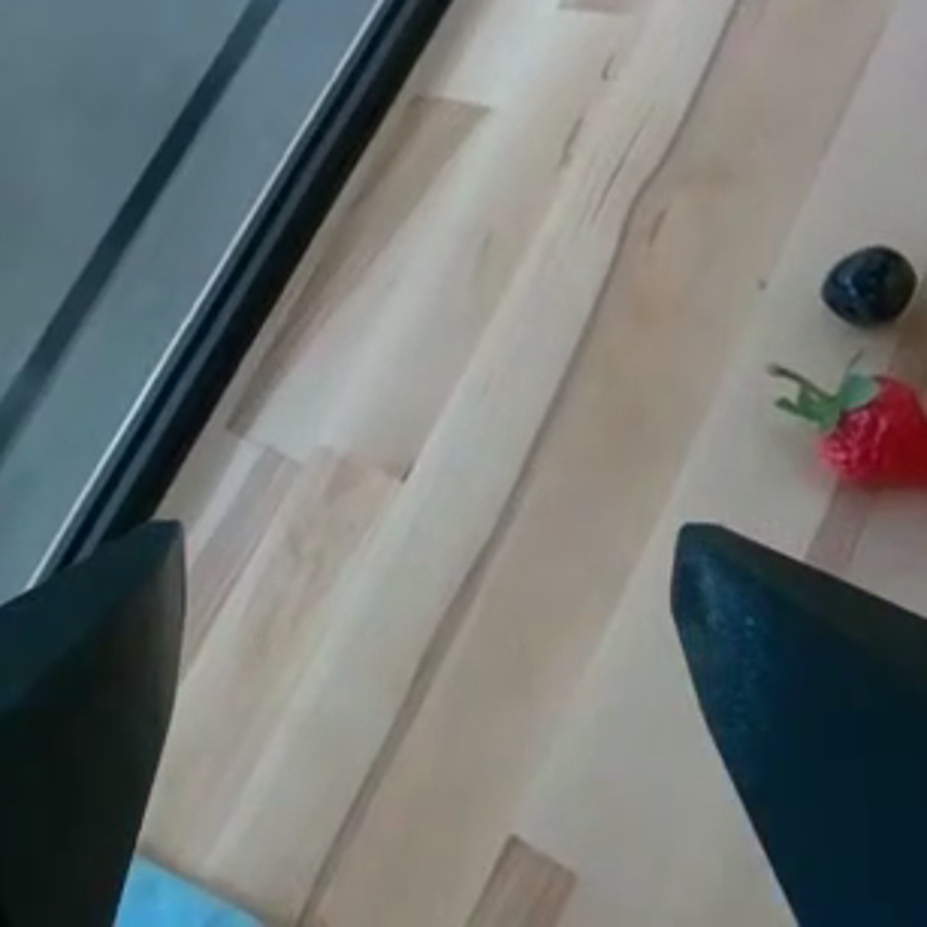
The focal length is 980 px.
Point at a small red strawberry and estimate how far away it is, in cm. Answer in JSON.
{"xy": [883, 445], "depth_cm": 27.0}
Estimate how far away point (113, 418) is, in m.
1.756
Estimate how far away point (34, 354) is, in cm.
191.5
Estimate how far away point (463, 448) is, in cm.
35.3
